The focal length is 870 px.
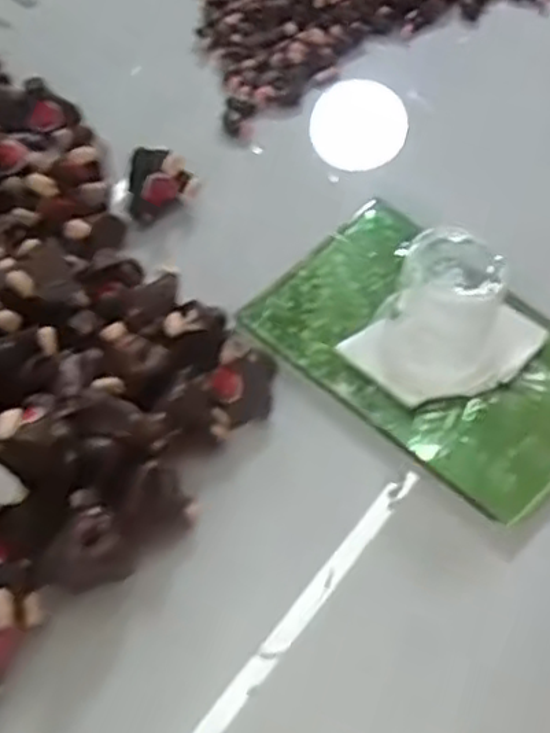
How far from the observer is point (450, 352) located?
0.849 ft

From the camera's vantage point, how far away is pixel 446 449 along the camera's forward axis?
0.24 meters

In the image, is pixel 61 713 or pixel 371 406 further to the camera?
pixel 371 406

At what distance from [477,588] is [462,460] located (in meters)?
0.03

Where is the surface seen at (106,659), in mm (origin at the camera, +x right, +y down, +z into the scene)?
(-41, 71, 222)

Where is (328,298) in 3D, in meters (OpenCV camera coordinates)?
(0.017, -0.021, 0.273)

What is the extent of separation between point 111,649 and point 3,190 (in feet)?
0.50

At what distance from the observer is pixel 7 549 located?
8.71 inches

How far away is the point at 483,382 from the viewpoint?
0.25 meters

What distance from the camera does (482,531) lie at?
235 mm

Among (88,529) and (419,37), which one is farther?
(419,37)

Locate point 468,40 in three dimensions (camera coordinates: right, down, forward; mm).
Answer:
(80, -135, 351)

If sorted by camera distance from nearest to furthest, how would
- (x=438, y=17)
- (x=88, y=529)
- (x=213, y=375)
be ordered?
(x=88, y=529) < (x=213, y=375) < (x=438, y=17)

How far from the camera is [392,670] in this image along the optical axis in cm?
22.1

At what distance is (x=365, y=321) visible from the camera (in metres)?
0.27

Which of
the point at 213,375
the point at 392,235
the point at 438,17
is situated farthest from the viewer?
the point at 438,17

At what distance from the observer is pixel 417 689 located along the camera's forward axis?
0.721 feet

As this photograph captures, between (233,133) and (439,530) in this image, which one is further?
(233,133)

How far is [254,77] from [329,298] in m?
0.11

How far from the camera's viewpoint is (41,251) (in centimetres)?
24.9

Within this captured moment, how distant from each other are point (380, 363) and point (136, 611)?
9.6 cm

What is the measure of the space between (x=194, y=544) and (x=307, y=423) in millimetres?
47

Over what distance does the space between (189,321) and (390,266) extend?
71mm
